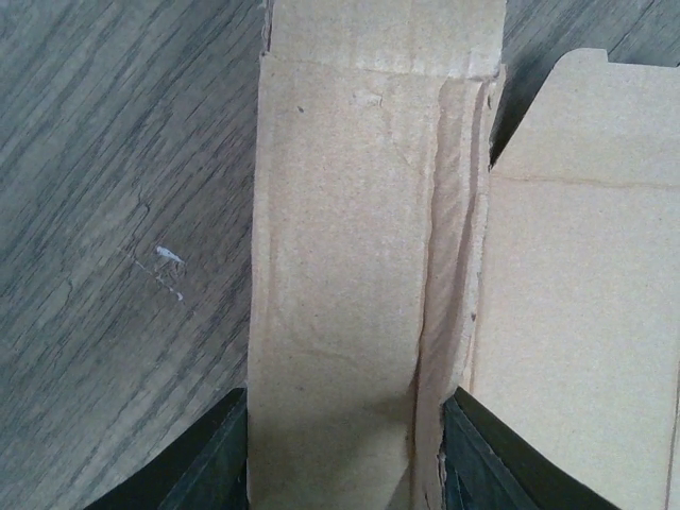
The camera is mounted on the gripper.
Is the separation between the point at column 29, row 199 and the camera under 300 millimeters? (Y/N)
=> Y.
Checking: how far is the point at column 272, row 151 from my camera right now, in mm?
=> 77 millimeters.
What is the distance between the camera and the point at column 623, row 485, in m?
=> 0.176 meters.
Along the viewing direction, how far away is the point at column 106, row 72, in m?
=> 0.164 meters.
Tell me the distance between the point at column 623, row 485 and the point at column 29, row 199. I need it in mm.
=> 275 millimeters.
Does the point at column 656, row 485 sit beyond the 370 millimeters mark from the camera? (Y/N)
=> N.
